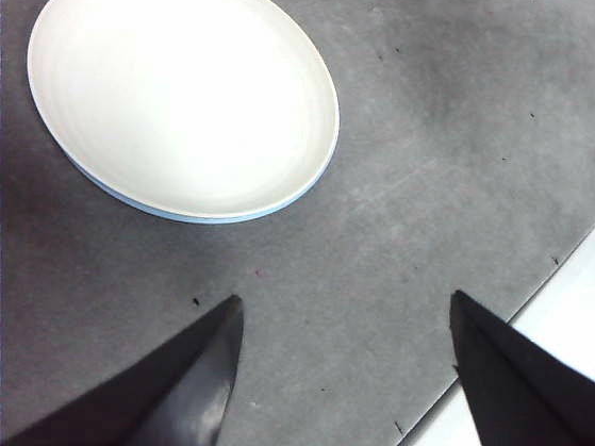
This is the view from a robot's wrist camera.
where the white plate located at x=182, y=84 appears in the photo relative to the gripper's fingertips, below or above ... Above.
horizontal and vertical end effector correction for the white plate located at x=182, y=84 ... 0.12 m to the left; 0.02 m up.
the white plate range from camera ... 0.36 m.
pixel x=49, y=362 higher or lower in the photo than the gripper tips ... Lower.
